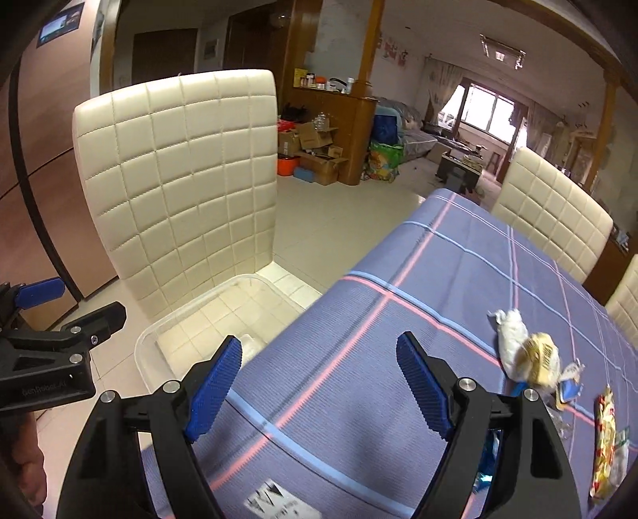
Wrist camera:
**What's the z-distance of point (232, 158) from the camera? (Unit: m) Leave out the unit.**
0.41

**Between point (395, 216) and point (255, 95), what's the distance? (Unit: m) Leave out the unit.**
1.76

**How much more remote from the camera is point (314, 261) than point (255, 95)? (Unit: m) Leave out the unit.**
1.05

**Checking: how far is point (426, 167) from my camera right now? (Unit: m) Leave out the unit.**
3.28

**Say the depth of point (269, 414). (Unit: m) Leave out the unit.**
0.14

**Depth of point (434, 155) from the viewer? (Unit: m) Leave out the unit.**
3.70

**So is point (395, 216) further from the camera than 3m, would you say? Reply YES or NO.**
NO.

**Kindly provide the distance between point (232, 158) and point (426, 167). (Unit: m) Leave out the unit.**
3.68

